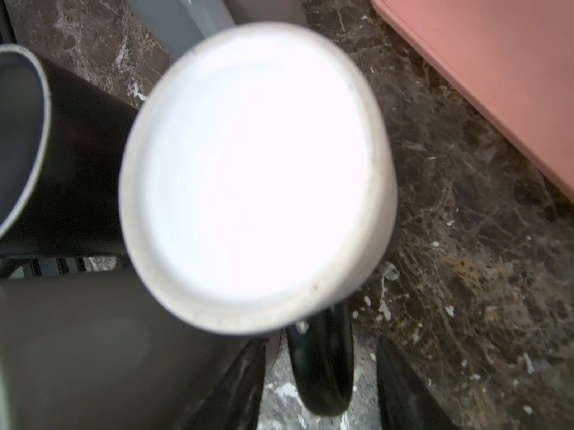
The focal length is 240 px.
For a vector drawn from the handle at (320, 336) to the black mug at (52, 127) in image coordinates, does its horizontal component point right or left? Return JSON.
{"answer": "left"}
If you crop this photo from the top edge downward, is the black mug at (52, 127) the last of the two to be cut away, compared with the handle at (320, 336)? Return JSON.
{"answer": "no"}
